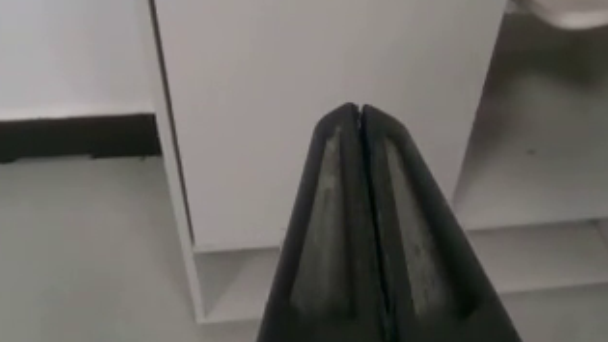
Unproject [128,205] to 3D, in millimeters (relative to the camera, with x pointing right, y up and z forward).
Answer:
(-187, -37, 675)

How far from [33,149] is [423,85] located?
480 millimetres

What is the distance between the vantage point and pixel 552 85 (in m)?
0.661

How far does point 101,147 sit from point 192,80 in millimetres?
366

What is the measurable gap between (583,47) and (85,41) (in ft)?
1.713

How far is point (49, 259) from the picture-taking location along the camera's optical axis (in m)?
0.624

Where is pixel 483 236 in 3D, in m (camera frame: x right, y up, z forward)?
(0.185, -0.067, 0.649)

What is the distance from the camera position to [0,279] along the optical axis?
607 millimetres

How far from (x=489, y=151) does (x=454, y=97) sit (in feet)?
0.569

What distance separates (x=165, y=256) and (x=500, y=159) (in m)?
0.341

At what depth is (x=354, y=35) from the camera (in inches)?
15.59

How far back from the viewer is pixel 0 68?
64.9 cm

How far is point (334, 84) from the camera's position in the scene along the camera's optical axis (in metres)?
0.418

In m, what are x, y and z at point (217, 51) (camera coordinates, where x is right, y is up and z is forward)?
(-0.053, 0.073, 0.382)

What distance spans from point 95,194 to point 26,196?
0.074 metres

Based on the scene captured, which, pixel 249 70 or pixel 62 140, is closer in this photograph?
pixel 249 70

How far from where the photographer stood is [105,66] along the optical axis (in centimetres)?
66.1

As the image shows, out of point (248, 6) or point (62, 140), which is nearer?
point (248, 6)

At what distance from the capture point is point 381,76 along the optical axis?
0.421m

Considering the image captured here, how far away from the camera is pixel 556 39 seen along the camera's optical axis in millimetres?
686

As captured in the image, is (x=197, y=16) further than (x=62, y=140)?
No
